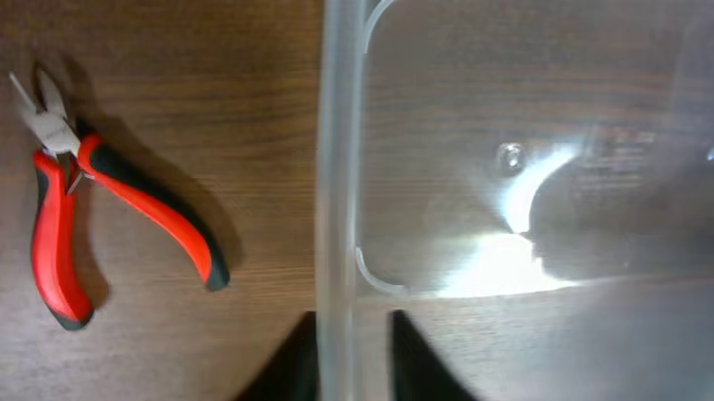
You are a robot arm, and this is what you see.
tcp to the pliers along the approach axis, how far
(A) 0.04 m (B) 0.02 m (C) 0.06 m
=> C
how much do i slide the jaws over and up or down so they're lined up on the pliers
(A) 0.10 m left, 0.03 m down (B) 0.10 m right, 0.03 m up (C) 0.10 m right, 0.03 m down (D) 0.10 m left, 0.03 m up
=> D
